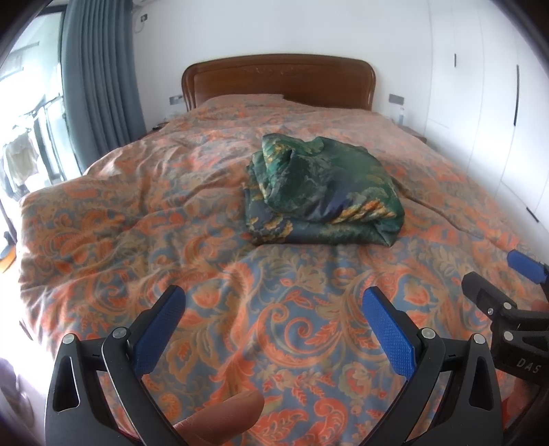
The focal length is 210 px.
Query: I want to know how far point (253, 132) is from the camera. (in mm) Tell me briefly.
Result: Estimated at 883mm.
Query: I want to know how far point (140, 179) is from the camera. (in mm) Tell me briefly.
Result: Estimated at 529mm.
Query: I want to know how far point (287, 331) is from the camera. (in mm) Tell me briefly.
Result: Estimated at 225mm.
